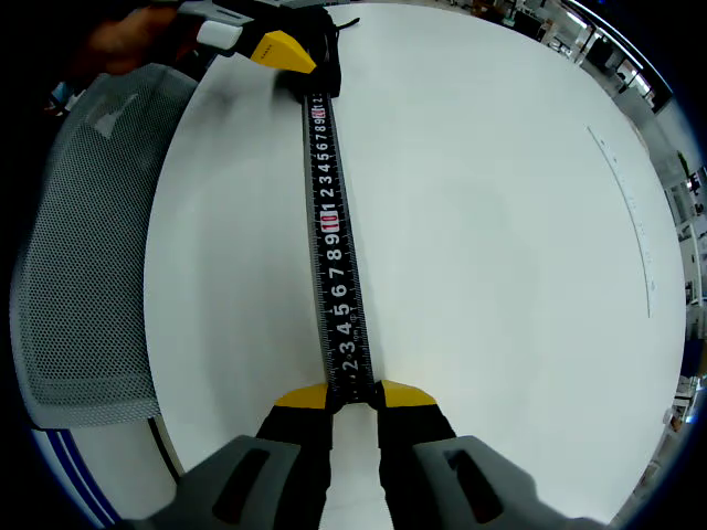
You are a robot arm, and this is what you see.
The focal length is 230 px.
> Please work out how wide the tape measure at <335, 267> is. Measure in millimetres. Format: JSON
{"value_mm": 23}
